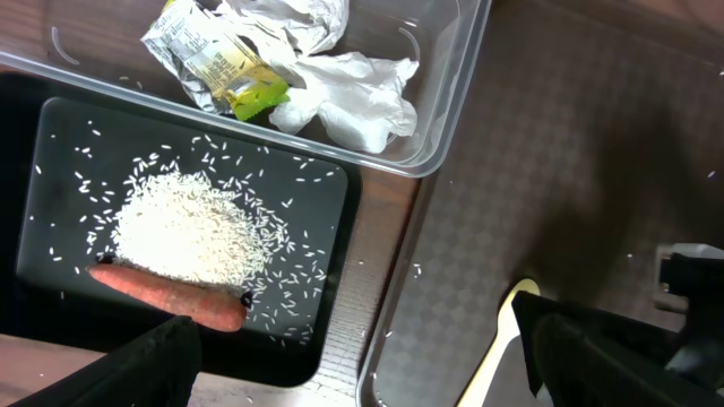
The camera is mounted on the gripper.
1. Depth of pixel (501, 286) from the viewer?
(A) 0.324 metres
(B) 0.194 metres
(A)
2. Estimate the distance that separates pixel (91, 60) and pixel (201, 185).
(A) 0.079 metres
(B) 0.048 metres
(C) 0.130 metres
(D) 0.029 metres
(C)
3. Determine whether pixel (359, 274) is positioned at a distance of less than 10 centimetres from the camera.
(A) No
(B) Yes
(A)
